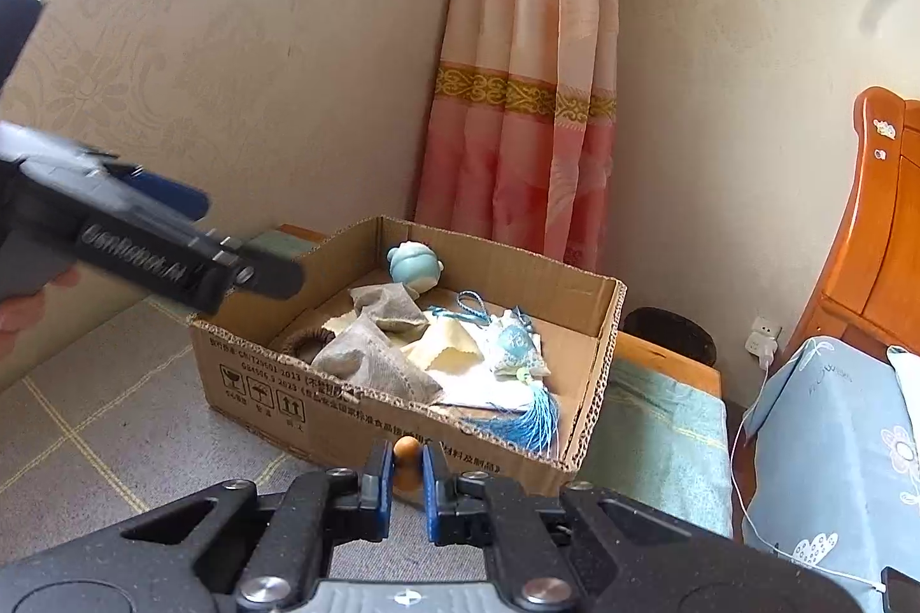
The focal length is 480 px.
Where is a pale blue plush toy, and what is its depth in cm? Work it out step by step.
Pixel: (414, 266)
Edges: (389, 251), (438, 279)
Size in pixels = sqrt((438 - 389)^2 + (279 - 251)^2) = 56 px
Real size: about 5.4 cm
Depth = focal length * real size / size in pixels = 480 * 5.4 / 56 = 46.3 cm
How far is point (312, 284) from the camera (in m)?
0.410
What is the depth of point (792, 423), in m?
0.722
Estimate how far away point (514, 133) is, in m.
0.765
